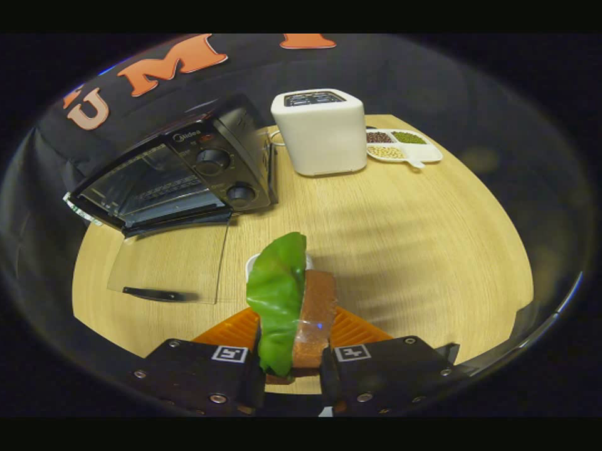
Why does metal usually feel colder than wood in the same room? Metal conducts heat away from your skin faster than wood does.
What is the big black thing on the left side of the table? It's a black toaster oven with knobs on its front.
farther from camera: the spot at pixel (279, 163) or the dark handle at (155, 294)? Return JSON. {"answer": "spot at pixel (279, 163)"}
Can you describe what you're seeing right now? My gripper is holding a green leaf and a brown slice that looks like bread, above a light wooden table with kitchen appliances on it.
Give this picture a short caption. Gripping sandwich ingredients over a wooden table
